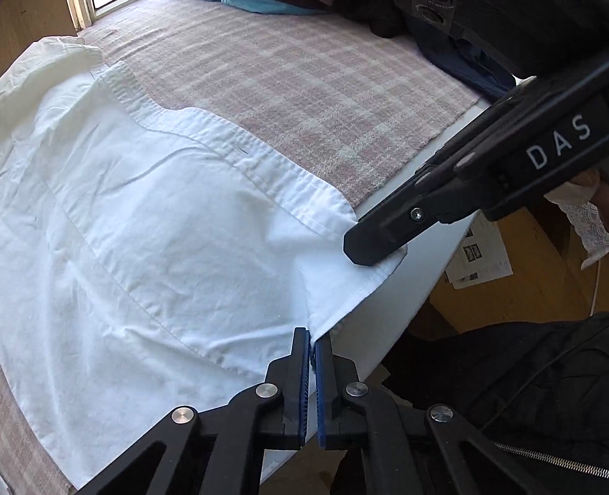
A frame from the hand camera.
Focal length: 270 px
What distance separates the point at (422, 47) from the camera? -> 30.3 cm
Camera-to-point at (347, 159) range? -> 19.8 cm
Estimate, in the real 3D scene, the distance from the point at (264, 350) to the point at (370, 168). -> 14.9 cm
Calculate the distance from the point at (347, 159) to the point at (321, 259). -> 9.4 cm
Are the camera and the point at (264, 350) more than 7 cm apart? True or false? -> True
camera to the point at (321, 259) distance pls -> 14.4 cm
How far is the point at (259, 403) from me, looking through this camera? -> 7.1 cm
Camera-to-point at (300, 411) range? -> 7.3 cm
